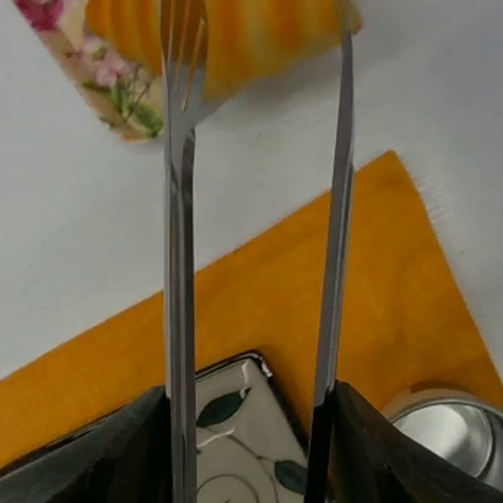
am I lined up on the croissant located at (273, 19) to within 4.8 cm Yes.
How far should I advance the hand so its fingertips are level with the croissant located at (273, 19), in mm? 178 mm.
